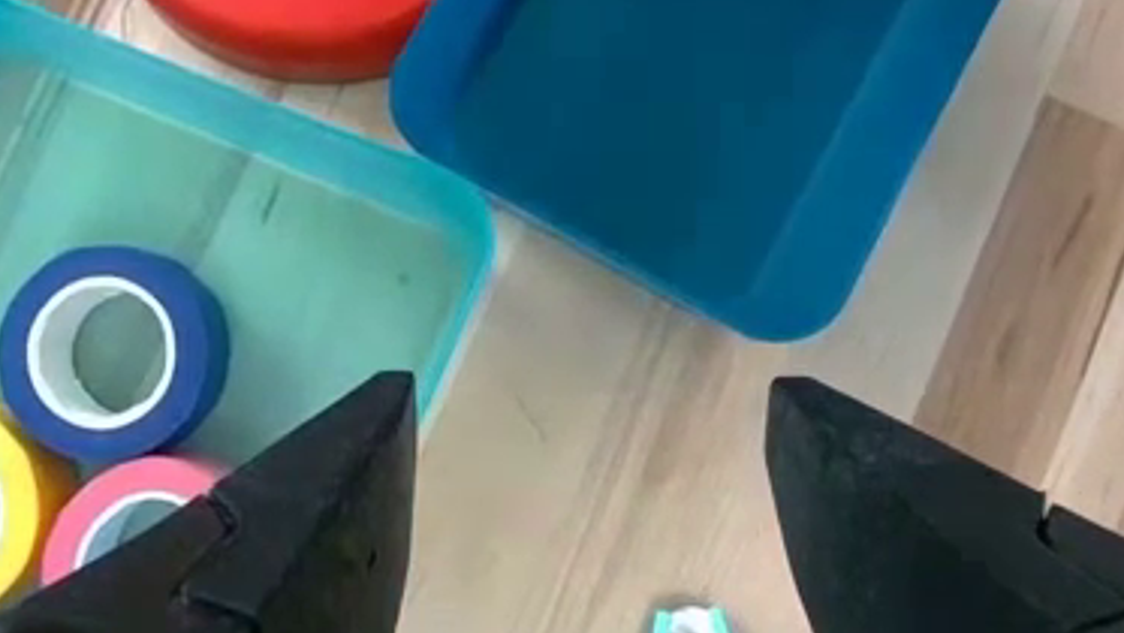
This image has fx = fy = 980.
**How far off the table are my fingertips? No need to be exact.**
~20cm

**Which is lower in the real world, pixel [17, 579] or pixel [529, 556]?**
Pixel [529, 556]

